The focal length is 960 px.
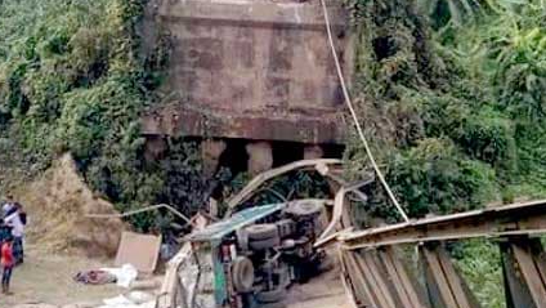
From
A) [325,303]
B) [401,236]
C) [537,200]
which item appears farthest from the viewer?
[325,303]

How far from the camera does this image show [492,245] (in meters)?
14.8

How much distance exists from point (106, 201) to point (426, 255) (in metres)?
12.0

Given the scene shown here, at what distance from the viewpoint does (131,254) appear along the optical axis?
15.4 metres

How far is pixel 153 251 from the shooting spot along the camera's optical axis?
1542cm

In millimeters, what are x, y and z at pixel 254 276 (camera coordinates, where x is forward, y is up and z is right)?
(11568, -1462, -230)

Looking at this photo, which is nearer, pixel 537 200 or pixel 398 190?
pixel 537 200

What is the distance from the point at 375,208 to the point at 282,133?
206 cm

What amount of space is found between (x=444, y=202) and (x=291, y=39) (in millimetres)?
3843

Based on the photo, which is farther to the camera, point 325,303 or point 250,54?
point 250,54

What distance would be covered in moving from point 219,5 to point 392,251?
10.8 meters

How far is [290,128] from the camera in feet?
53.9

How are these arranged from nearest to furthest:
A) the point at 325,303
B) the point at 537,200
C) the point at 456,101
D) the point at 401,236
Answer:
the point at 537,200
the point at 401,236
the point at 325,303
the point at 456,101

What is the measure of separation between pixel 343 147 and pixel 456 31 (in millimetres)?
10822

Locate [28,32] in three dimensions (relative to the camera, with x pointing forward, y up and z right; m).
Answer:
(21.85, 2.81, -5.67)

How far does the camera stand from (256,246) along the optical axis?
457 inches

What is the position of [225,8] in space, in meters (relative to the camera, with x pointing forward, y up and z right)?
(16.86, 2.59, -0.84)

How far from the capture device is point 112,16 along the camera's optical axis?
17.4m

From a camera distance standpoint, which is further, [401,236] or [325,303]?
[325,303]

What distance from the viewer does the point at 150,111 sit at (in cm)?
1656

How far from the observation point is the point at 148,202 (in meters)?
16.2

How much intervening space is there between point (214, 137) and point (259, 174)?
101 cm

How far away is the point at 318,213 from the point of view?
1323 centimetres
